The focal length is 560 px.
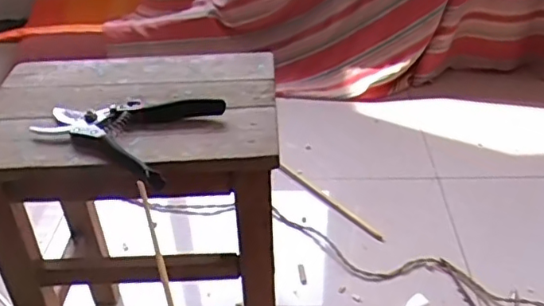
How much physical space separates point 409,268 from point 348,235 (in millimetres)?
143

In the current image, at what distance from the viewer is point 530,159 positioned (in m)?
1.23

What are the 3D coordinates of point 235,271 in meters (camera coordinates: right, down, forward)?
(-0.044, 0.143, 0.682)

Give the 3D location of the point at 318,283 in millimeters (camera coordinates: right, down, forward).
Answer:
(85, 237, 1026)

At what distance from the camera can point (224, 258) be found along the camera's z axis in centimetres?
68.4

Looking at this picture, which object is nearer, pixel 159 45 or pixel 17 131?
pixel 17 131

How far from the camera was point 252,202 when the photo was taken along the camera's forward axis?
62.3 centimetres

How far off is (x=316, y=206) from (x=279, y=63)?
0.83m

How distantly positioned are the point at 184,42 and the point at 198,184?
116.4cm

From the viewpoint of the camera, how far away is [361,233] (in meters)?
1.13

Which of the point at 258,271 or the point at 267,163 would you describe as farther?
the point at 258,271

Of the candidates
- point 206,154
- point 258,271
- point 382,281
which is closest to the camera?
point 206,154

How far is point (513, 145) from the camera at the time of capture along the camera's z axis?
63.61 inches

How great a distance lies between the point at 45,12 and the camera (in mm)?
1913

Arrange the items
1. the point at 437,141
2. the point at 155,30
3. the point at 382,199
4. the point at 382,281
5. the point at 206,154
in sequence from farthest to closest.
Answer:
the point at 155,30 → the point at 437,141 → the point at 382,199 → the point at 382,281 → the point at 206,154

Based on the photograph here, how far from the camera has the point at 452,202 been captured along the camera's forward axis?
1.33 meters

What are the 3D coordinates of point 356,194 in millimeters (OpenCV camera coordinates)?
(194, 94, 1290)

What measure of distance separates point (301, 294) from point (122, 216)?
0.37 metres

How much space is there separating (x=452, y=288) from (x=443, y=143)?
1.337 feet

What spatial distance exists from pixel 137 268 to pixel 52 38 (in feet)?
4.07

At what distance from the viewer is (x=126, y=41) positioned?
5.493ft

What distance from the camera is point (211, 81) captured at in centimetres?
71.8
